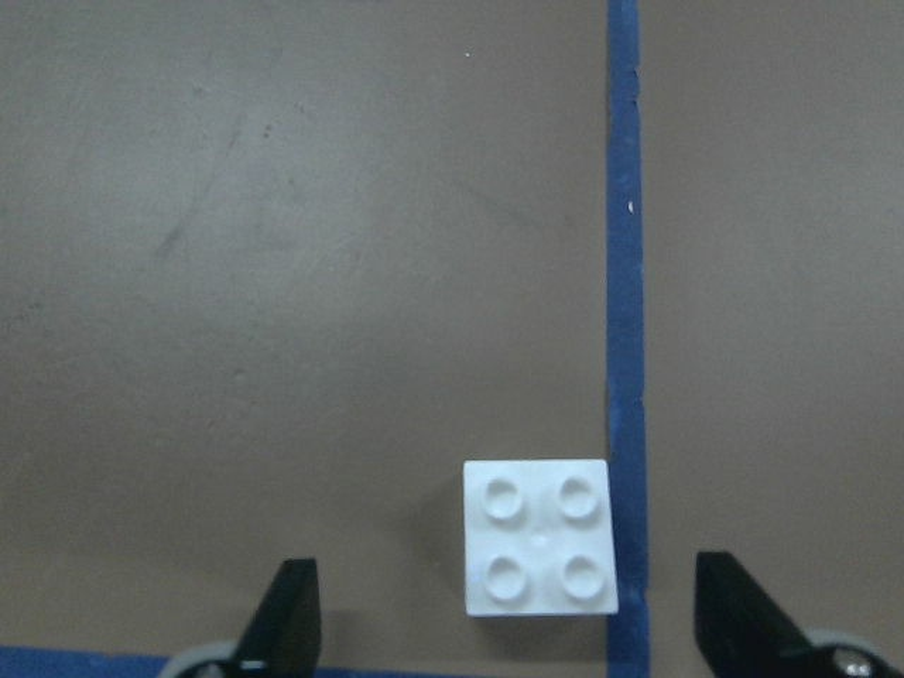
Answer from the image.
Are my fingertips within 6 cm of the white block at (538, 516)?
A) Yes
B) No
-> A
